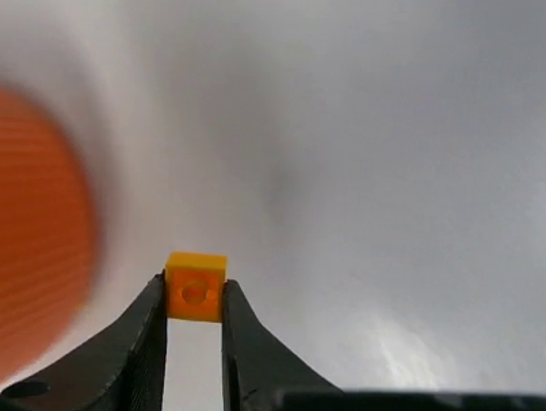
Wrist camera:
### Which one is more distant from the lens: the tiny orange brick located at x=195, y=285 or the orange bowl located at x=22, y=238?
The orange bowl, I'd say.

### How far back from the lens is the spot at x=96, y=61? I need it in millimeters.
238 millimeters.

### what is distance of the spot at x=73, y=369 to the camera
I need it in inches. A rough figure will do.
Depth: 3 inches.

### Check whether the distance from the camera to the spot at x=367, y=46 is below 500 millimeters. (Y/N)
Y

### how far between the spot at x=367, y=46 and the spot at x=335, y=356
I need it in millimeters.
Close to 127 millimeters.

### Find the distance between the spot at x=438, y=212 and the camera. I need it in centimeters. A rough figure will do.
Estimated at 21 centimeters.

